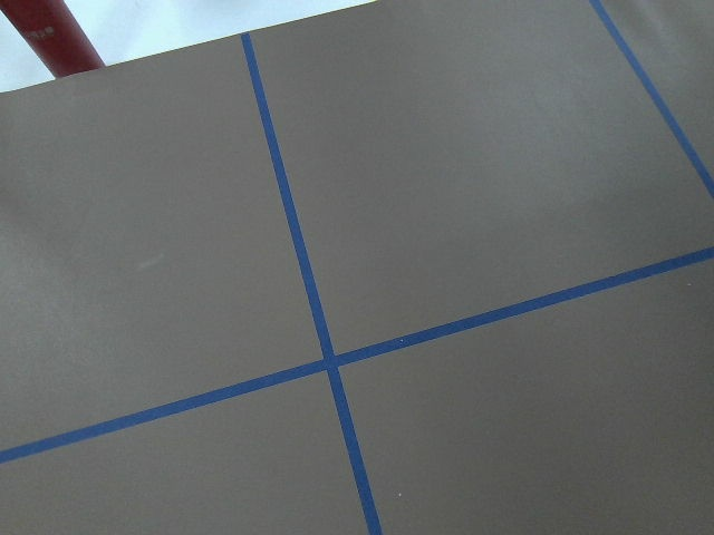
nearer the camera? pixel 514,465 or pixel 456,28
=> pixel 514,465
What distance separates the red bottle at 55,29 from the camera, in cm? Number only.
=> 59.6
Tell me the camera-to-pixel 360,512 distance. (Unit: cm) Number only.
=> 41.0
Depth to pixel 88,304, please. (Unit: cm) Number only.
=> 47.8
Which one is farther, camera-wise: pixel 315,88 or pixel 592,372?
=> pixel 315,88
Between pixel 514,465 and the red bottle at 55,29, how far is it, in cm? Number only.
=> 67.0
